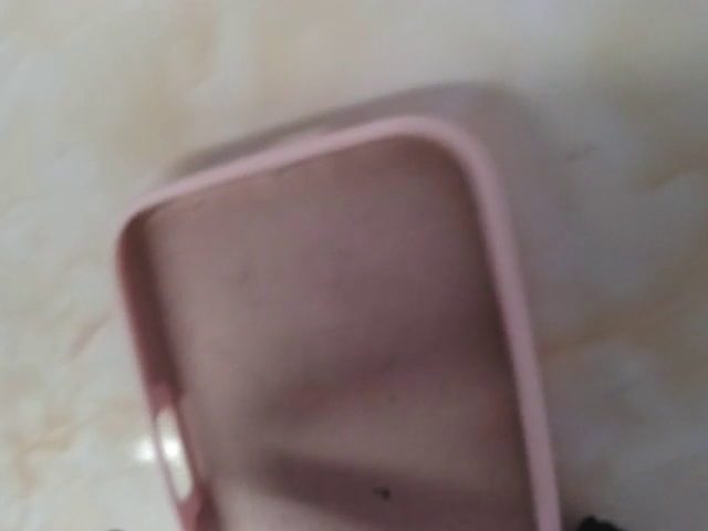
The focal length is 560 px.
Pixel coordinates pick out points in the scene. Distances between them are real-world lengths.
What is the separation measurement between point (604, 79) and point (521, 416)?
0.059 meters

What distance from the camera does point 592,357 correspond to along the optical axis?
9.1cm

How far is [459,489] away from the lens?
10.0cm

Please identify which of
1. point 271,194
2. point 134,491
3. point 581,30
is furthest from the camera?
point 134,491

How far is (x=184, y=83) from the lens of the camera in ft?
0.364

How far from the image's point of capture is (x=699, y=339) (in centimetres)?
8.5

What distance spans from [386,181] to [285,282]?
0.027m

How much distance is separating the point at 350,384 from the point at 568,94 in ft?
0.212

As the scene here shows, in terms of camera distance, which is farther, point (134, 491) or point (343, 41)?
point (134, 491)

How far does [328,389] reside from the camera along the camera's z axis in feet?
0.351

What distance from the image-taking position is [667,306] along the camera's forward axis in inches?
3.39

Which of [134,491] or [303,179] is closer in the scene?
[303,179]

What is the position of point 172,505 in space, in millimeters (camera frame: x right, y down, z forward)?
(-43, 58, 127)

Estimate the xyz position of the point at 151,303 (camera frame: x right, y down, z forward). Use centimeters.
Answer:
(-4.3, 0.8, 12.0)

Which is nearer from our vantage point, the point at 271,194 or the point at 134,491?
the point at 271,194

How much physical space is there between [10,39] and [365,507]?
0.142m

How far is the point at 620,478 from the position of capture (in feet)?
0.300

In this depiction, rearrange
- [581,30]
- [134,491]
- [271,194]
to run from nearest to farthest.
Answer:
[581,30] < [271,194] < [134,491]

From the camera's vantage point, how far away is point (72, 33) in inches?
4.72

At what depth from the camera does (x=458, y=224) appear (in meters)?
0.095

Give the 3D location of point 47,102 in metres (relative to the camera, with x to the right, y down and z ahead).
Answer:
(-0.073, -0.040, 0.125)
